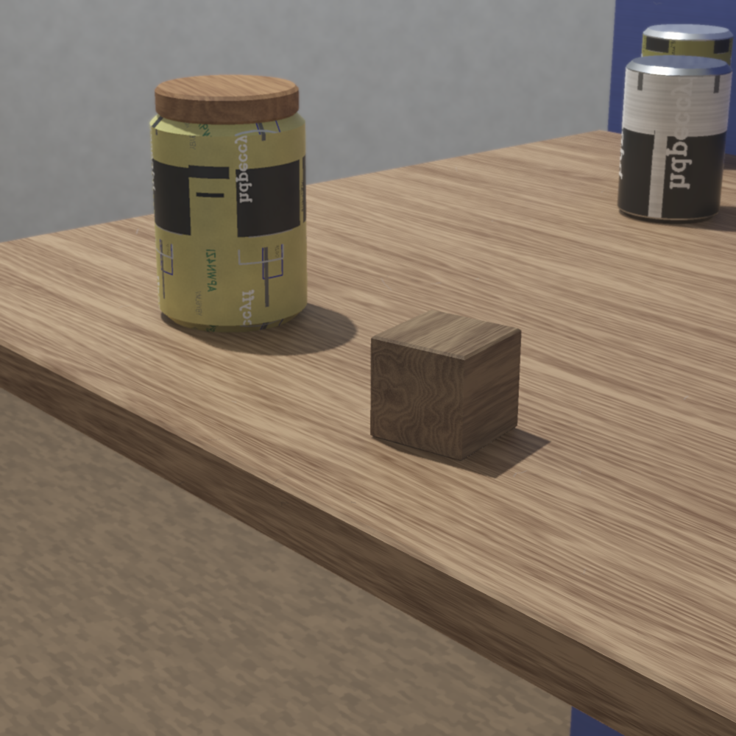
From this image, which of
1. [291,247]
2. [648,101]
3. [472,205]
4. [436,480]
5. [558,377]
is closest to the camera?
[436,480]

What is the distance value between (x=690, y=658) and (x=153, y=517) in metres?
2.201

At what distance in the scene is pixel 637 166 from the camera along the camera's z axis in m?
1.023

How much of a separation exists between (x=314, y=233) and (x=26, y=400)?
0.953 ft

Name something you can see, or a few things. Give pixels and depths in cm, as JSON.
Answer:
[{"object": "can", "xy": [673, 138], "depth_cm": 100.3}, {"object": "jar", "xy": [230, 202], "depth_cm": 76.5}]

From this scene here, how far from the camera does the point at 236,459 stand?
2.079 feet

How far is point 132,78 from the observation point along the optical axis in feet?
13.307

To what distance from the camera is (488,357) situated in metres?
0.631

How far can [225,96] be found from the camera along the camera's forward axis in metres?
0.751

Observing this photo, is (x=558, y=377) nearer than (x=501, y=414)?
No

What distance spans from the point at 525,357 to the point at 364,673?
144.4 cm

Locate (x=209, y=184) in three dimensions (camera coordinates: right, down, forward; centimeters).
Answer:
(-8.4, -9.7, 76.2)

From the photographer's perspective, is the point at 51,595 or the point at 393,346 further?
the point at 51,595

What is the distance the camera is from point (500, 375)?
25.35 inches

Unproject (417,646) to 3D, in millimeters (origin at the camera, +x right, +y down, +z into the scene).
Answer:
(76, 427, 2200)

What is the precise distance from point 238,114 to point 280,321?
0.119m

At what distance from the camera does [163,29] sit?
399.9cm

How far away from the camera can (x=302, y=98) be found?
4019 millimetres
